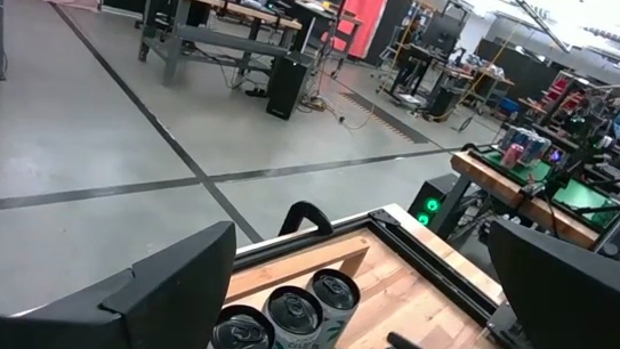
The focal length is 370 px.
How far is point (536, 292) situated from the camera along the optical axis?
0.083 meters

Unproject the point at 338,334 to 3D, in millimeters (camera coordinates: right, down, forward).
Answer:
(30, 164, 377)

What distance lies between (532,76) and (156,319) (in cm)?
564.1

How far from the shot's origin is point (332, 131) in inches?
150.78

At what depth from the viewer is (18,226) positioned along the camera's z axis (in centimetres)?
153.6

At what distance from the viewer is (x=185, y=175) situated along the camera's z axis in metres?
2.267

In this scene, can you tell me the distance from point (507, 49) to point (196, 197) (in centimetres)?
465.4

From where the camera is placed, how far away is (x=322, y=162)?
3101 mm

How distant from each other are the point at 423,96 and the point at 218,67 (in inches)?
118.56

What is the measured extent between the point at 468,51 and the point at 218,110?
3702 millimetres

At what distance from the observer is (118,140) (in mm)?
2326

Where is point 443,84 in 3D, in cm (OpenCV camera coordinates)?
(188.9, -126.7, 510.7)

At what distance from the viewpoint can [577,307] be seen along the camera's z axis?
0.231ft

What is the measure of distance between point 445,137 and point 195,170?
3.702 meters

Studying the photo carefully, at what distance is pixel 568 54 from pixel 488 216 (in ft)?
10.942

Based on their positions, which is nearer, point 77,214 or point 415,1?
point 77,214

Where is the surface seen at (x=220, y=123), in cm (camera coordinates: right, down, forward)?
(-72.3, -41.6, 307.4)

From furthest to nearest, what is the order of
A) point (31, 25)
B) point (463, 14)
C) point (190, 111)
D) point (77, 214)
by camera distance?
point (463, 14)
point (31, 25)
point (190, 111)
point (77, 214)

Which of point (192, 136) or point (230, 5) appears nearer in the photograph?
point (192, 136)

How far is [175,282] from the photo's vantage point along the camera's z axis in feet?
0.245

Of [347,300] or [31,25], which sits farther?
[31,25]

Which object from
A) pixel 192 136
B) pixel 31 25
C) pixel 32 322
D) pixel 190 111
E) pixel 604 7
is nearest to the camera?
pixel 32 322

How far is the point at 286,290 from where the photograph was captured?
0.356 m
